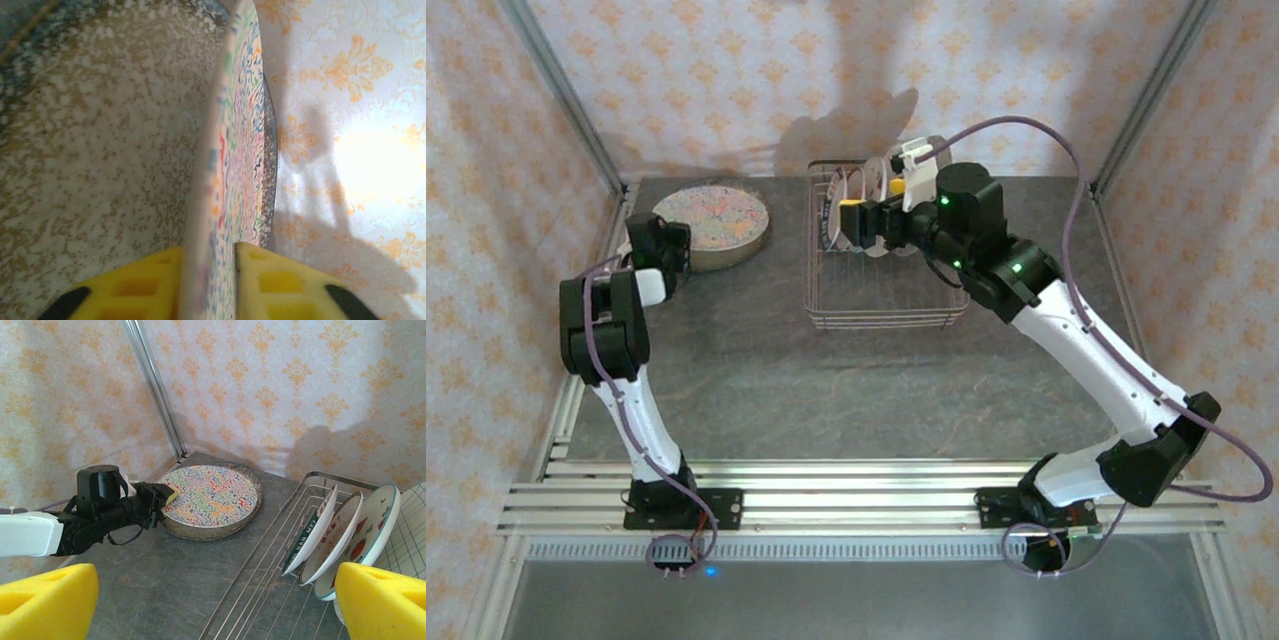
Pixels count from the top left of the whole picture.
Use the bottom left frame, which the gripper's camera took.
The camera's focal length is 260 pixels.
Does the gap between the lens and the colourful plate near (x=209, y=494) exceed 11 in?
Yes.
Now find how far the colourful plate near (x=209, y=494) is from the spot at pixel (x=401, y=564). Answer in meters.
Approximately 0.423 m.
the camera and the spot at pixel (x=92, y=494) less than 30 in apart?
Yes.
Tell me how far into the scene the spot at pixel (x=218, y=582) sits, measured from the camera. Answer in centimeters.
Approximately 51.5 cm.
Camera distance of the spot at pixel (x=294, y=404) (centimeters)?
Approximately 54.6 cm.
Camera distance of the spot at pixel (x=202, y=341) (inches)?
Approximately 23.2 in.
